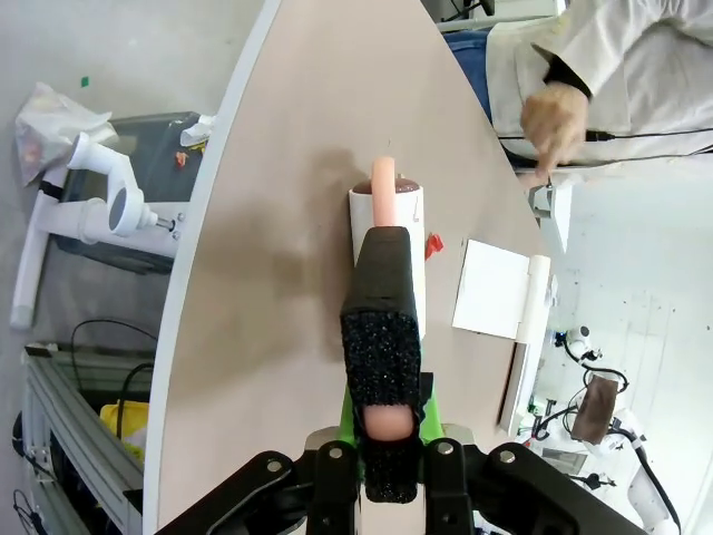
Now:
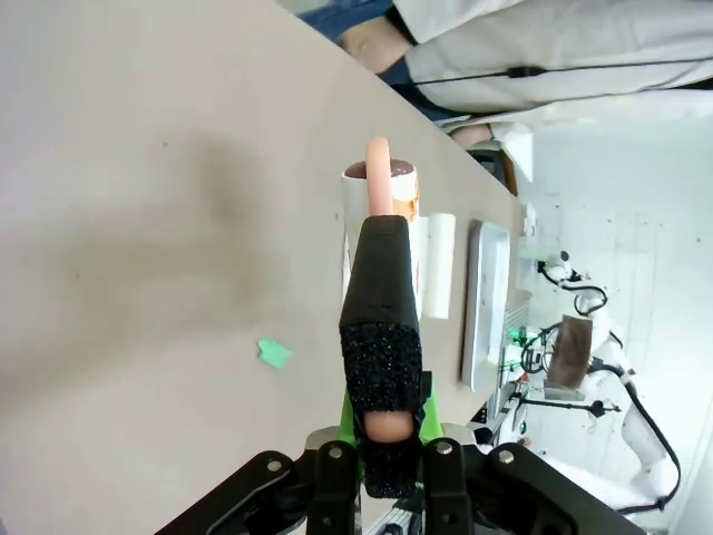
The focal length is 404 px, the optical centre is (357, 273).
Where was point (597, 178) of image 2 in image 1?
[618, 260]
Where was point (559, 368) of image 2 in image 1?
[584, 424]
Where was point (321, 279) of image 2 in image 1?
[446, 297]
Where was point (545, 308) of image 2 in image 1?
[552, 381]
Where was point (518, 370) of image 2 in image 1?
[525, 435]
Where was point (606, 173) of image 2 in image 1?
[627, 255]
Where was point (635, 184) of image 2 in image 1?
[654, 268]
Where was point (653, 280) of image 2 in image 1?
[660, 363]
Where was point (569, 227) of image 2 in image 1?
[585, 305]
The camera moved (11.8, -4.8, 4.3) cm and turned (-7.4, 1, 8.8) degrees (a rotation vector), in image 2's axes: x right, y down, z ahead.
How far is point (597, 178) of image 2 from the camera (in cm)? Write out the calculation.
Same point in image 1: (618, 260)
Lens distortion: too large to triangulate
Depth by eye: about 325.4 cm
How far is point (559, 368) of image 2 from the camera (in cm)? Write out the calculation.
Same point in image 1: (584, 424)
Lens distortion: too large to triangulate
Depth by eye: about 84.4 cm
